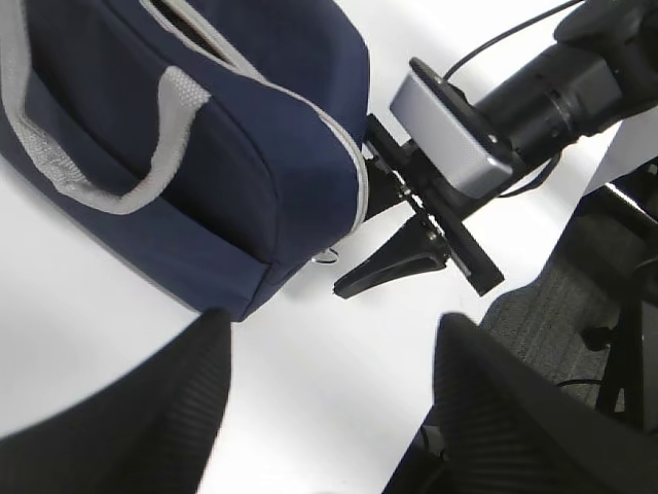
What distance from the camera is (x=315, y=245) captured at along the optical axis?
0.799 ft

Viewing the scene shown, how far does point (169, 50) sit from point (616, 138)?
67.3cm

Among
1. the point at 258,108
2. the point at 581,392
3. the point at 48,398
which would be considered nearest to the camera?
the point at 258,108

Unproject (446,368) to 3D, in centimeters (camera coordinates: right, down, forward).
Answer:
(2.8, 3.3, 12.2)

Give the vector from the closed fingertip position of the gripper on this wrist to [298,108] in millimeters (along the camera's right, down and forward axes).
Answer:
(-14, -79, 77)

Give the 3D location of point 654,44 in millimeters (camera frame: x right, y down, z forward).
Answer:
(154, -88, 241)

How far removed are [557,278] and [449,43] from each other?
0.891 meters

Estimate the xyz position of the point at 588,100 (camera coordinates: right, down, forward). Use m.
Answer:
(0.134, -0.067, 0.263)

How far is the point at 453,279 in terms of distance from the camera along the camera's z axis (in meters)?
0.449

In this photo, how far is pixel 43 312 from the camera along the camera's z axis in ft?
1.170

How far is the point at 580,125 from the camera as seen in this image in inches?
10.54

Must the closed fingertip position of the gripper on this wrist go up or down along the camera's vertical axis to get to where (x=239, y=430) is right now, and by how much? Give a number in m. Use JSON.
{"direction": "down", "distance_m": 0.112}

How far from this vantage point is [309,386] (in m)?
0.389

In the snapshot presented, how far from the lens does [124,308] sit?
1.220 feet

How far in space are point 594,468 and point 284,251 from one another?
0.611 ft

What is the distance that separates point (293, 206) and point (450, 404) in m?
0.117

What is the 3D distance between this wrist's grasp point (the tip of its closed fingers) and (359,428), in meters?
0.295

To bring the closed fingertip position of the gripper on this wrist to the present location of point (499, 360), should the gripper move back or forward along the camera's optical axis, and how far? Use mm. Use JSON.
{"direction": "back", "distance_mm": 27}

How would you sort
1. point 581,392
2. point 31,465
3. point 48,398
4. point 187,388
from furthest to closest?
point 581,392 → point 48,398 → point 187,388 → point 31,465

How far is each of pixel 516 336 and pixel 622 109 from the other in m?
0.982

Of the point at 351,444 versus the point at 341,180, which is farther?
the point at 351,444

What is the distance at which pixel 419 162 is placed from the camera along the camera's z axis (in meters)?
0.287

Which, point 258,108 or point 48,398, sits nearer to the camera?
point 258,108

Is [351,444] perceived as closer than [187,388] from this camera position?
No

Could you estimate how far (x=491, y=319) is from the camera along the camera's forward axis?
115.6 cm

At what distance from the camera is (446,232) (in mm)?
282

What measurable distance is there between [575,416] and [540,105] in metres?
0.225
